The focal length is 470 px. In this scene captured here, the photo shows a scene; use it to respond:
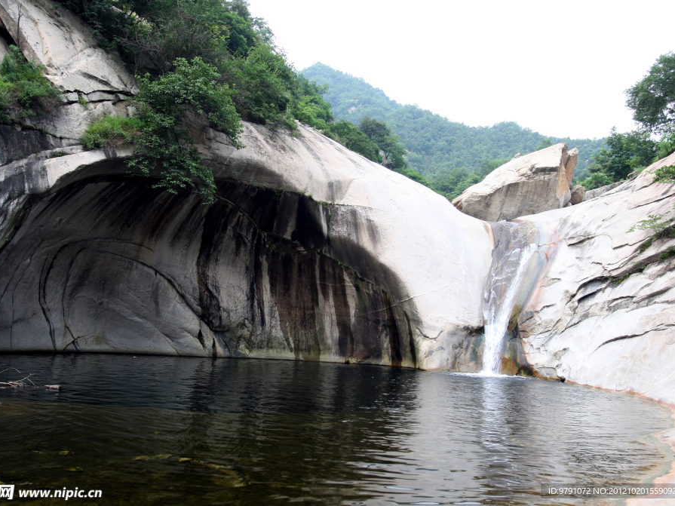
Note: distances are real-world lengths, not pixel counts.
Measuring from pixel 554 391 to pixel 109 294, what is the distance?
16.4 m

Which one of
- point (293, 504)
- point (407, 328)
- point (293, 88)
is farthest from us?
point (293, 88)

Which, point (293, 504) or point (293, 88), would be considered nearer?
point (293, 504)

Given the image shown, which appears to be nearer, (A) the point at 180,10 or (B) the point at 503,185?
(A) the point at 180,10

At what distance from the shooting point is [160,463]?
5438 mm

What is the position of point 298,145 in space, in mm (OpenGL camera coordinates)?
(-1720, 4670, -20362)

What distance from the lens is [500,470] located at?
5.99 m

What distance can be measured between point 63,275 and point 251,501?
15947 mm

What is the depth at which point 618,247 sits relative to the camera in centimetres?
1818

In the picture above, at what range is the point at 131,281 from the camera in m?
18.6

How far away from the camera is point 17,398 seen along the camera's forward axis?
27.9 ft

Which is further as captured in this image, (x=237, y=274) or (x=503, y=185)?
(x=503, y=185)

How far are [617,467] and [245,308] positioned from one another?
15.8 m

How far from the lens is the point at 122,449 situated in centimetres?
586

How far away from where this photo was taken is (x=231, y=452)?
19.9 feet

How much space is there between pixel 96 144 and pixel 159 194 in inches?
148

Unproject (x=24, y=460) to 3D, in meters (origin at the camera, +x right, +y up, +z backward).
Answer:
(-3.53, -2.34, -5.21)

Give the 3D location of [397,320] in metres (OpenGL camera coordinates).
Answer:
(2.53, -2.86, -19.96)

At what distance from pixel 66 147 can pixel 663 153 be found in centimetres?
2735

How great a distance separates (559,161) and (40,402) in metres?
27.4

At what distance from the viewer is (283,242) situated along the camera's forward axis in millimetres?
19897

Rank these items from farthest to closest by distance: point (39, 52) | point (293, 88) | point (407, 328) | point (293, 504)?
1. point (293, 88)
2. point (407, 328)
3. point (39, 52)
4. point (293, 504)

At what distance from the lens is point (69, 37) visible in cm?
1489
